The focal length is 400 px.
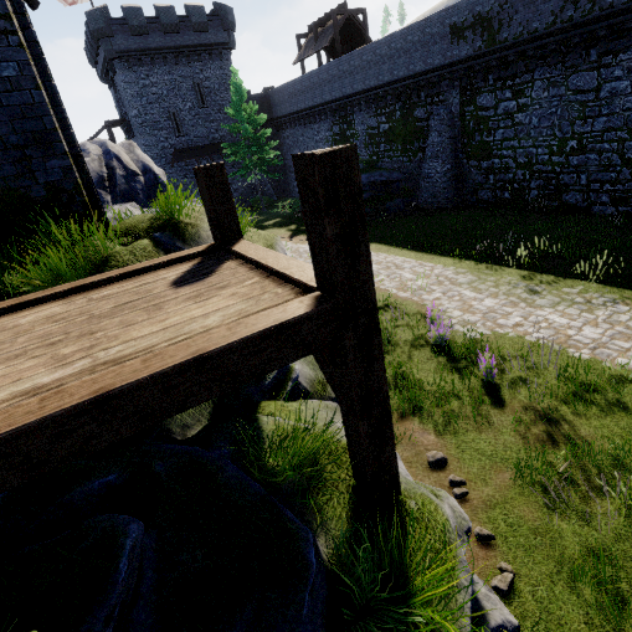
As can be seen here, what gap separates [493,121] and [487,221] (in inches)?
232

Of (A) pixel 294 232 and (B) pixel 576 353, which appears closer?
(B) pixel 576 353

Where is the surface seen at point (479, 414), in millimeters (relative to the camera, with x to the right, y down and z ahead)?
(3010, 1784, 7257)

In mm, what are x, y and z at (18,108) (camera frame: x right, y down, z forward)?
(-4480, -3133, 6006)

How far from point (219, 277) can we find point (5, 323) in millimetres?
2213

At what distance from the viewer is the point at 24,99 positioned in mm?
6009

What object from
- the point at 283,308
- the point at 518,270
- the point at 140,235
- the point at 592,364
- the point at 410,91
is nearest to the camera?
the point at 283,308

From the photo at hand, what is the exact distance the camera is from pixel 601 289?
10.8 m

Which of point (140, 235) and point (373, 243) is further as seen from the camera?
point (373, 243)

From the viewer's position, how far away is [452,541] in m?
3.63

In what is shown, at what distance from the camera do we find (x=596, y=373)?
7.68 m

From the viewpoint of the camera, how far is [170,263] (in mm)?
5155

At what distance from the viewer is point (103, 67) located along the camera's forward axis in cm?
3568

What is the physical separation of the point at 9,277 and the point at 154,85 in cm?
3607

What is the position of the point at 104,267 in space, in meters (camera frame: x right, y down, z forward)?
(-2.94, -0.69, 5.60)

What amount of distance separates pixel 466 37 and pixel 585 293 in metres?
16.4

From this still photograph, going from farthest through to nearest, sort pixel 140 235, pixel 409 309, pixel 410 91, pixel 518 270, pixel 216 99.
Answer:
pixel 216 99 → pixel 410 91 → pixel 518 270 → pixel 409 309 → pixel 140 235

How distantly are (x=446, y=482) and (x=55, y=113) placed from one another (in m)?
8.72

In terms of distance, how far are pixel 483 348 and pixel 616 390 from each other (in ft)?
7.89

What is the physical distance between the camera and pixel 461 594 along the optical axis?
328 cm

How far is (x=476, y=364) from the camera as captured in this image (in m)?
8.63

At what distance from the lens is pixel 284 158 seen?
43162 mm
